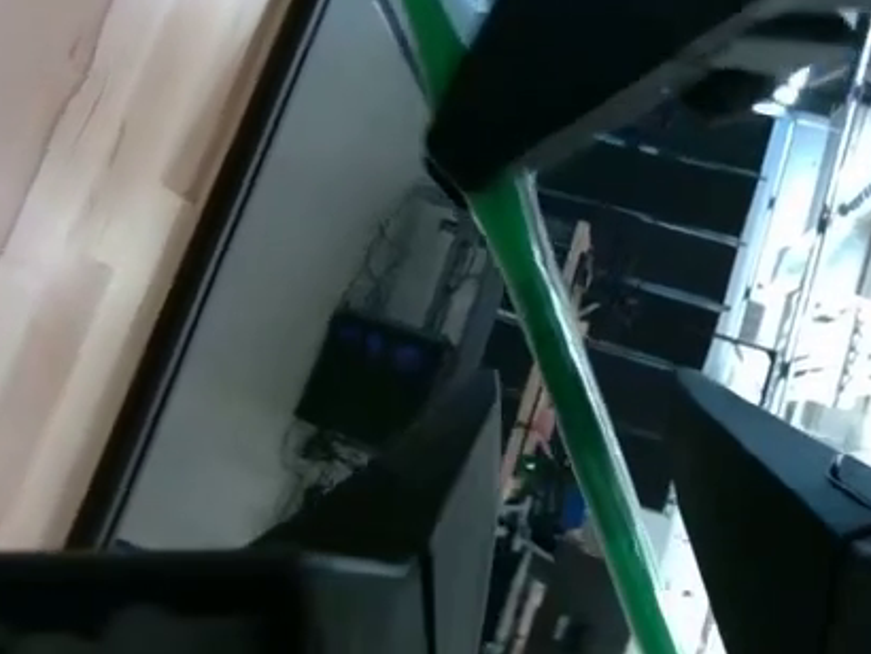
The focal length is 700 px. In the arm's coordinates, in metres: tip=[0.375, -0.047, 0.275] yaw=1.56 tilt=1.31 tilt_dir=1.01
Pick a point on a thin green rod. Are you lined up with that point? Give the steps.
Thin green rod: pixel (506, 215)
Spot straight below the gripper: (592, 404)
Error right in the image ≈ 0.013 m, ignoring height (the point only appears left of the landing spot because of the viewpoint)
Error up in the image ≈ 0.024 m
Image right, in the arm's axes = (cos(yaw), sin(yaw)) = (cos(1.56), sin(1.56)) = (0.011, 1.000)
Image up, in the arm's axes = (-sin(yaw), cos(yaw)) = (-1.000, 0.011)
Move = error right × image right + error up × image up = 0.013 × (0.011, 1.000) + 0.024 × (-1.000, 0.011) = (-0.024, 0.013) m
Target = tip + move = (0.375, -0.047) + (-0.024, 0.013) = (0.351, -0.034) m
Distance to move = √((-0.024)² + 0.013²) = 0.027 m
Lined up (within 0.02 m)? 0.027 ≥ 0.02, so no
